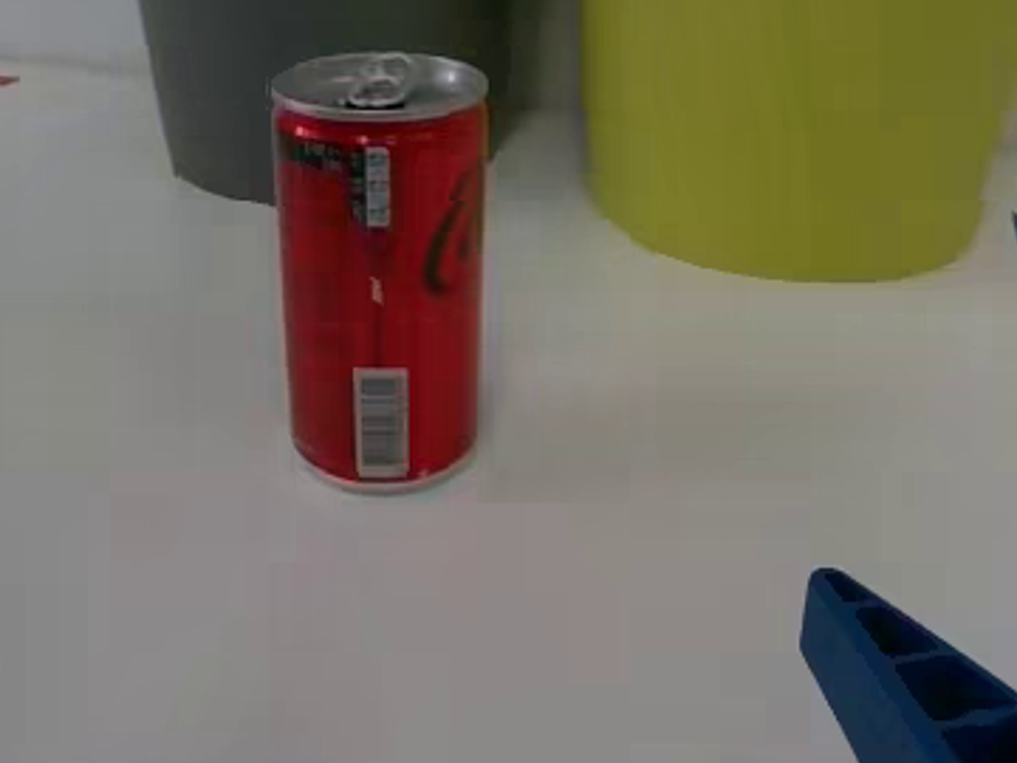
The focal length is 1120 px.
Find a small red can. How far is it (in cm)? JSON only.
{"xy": [377, 187], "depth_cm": 24.9}
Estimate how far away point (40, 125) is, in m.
0.582
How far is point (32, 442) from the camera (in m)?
0.317
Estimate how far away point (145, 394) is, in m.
0.341
